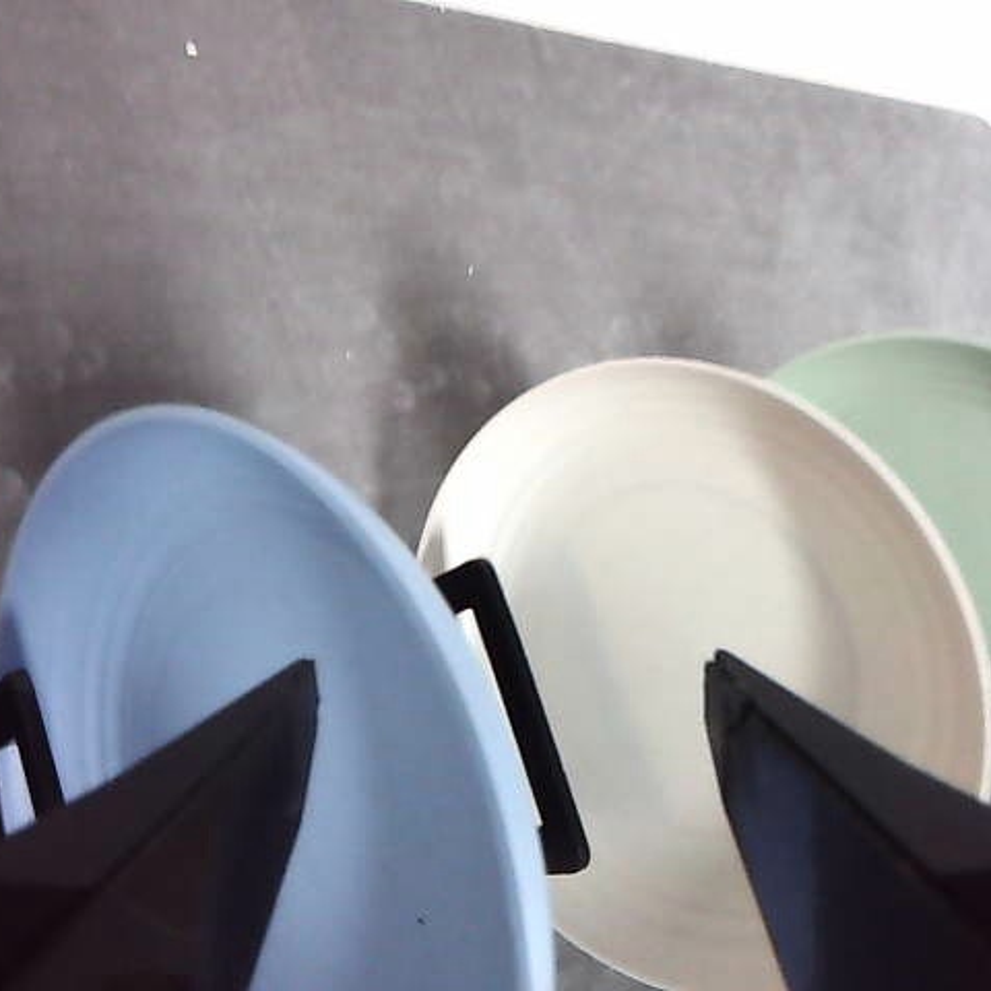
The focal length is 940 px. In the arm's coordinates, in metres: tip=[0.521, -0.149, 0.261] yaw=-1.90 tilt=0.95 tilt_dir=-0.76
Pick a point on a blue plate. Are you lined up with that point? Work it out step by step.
Blue plate: pixel (188, 558)
Where the gripper would land if lowered straight down: (144, 878)
Error right in the picture: about -0.024 m (measured parallel to the ground, though from here the point appears right of the landing spot)
Error up in the picture: about 0.065 m
Picture right, in the arm's axes = (cos(yaw), sin(yaw)) = (cos(-1.90), sin(-1.90)) = (-0.323, -0.946)
Picture up, in the arm's axes = (-sin(yaw), cos(yaw)) = (0.946, -0.323)
Move = error right * picture right + error up * picture up = -0.024 * (-0.323, -0.946) + 0.065 * (0.946, -0.323) = (0.069, 0.002) m
Goal = tip + move = (0.521, -0.149) + (0.069, 0.002) = (0.590, -0.147) m
Distance to move = sqrt(0.069^2 + 0.002^2) = 0.069 m
Lined up (within 0.02 m)? 0.069 >= 0.02, so no
